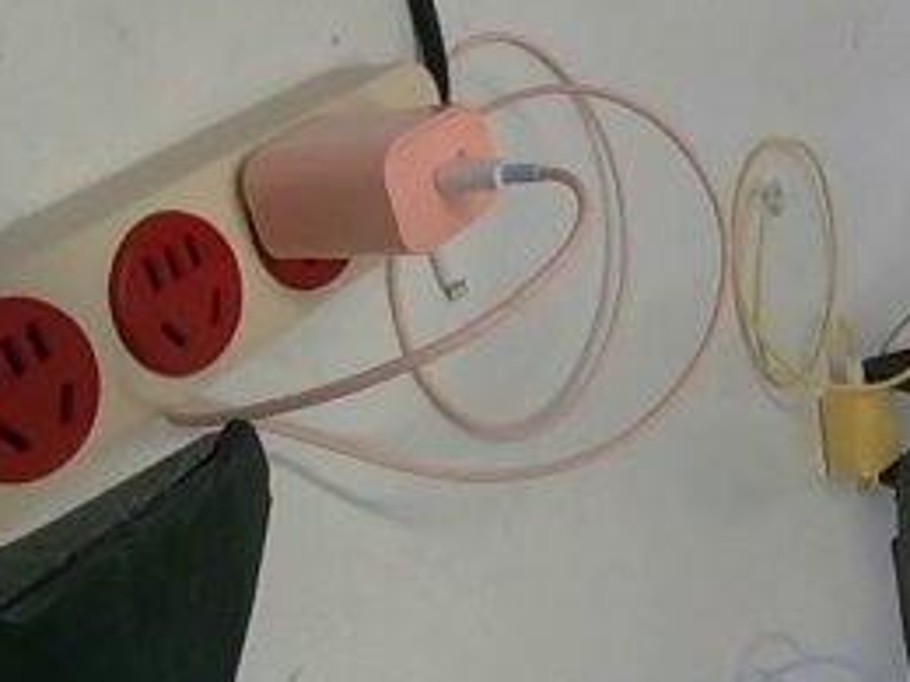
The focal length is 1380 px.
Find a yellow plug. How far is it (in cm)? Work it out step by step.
Location: (859, 421)
Edge pixels: (861, 386), (861, 484)
Size in the image = 484 - 386 = 98 px
Physical size ≈ 5.1 cm
Depth = focal length * physical size / size in the image = 1380 * 5.1 / 98 = 71.8 cm
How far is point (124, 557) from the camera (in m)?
0.11
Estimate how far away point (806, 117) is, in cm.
70.0
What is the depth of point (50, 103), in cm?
31.1
